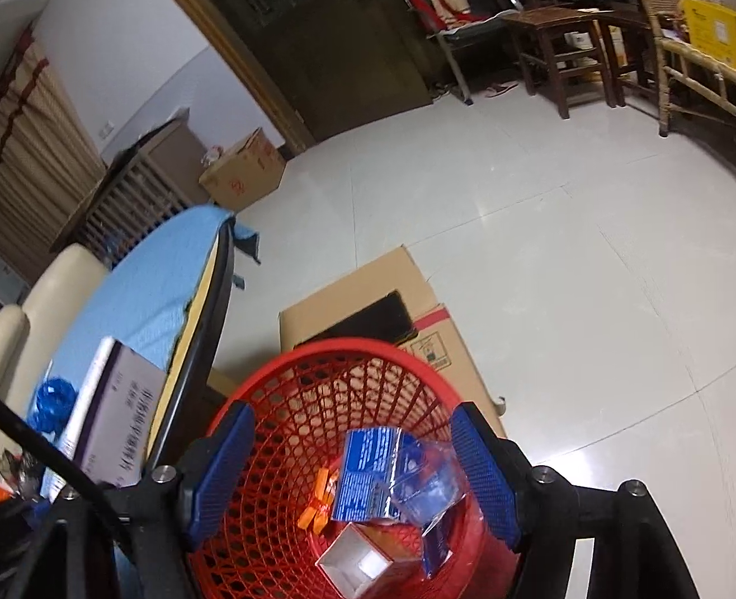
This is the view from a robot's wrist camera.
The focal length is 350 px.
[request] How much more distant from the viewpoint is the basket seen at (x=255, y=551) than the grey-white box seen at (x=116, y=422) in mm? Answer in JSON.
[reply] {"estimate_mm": 96}
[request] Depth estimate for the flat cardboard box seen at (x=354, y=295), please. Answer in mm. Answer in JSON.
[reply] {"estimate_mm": 497}
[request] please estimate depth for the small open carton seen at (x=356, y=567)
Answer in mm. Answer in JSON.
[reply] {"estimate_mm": 193}
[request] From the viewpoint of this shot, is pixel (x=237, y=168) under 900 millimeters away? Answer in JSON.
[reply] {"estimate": false}
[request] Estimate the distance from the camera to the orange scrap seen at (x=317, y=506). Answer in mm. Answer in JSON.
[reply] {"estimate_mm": 289}
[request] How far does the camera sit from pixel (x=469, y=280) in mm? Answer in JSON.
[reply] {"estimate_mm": 998}
